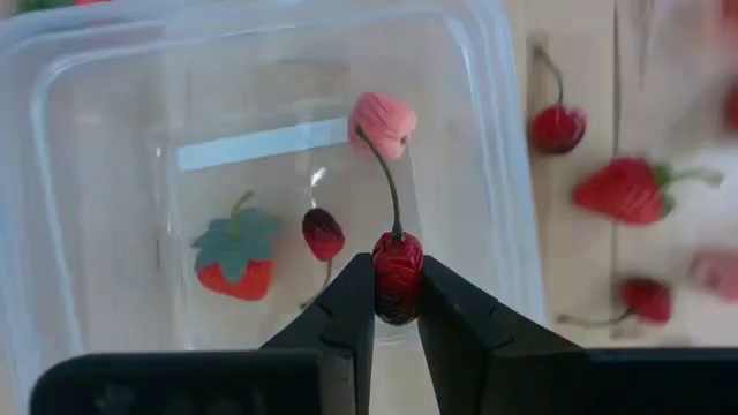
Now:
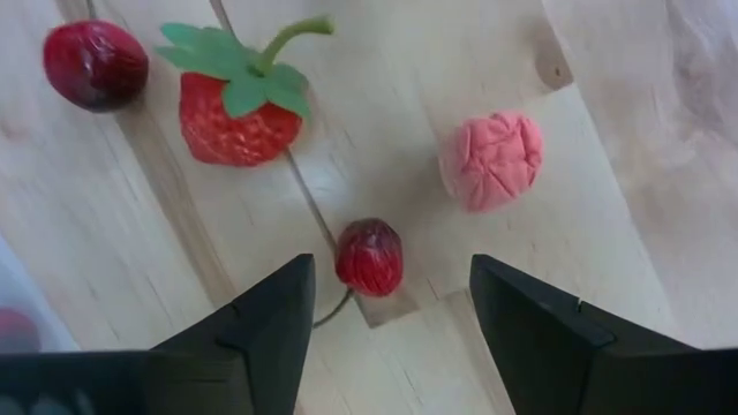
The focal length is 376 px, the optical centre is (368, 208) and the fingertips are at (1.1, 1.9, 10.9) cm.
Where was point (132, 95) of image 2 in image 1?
[566, 151]
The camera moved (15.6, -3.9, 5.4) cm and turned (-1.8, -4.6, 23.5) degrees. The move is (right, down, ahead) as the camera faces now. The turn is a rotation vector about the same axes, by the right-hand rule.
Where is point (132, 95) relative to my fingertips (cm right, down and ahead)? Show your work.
Same point in image 1: (566, 151)
Lens distortion: small
Corrected for the turn = (566, 151) rotated by (1.8, 4.6, -23.5) degrees = (563, 52)
Disparity in x = 563 - 132 = 431 px
Pixels from centre = 563 - 368 = 195 px
Depth = (focal length * move right - pixels from centre * move ahead) / disparity = (376 * 15.6 - 195 * 5.4) / 431 = (5865.6 - 1053) / 431 = 4812.6 / 431 = 11.2 cm
Right of the camera = (x - centre x) * depth / focal length = (132 - 368) * 11.2 / 376 = -7.0 cm
Down from the camera = (y - centre y) * depth / focal length = (95 - 208) * 11.2 / 376 = -3.4 cm
From the fingertips = (right, down, depth) - fingertips = (-7.0, -3.4, 11.2) - (1.1, 1.9, 10.9) = (-8.1, -5.3, 0.3) cm
Between the fingers? no
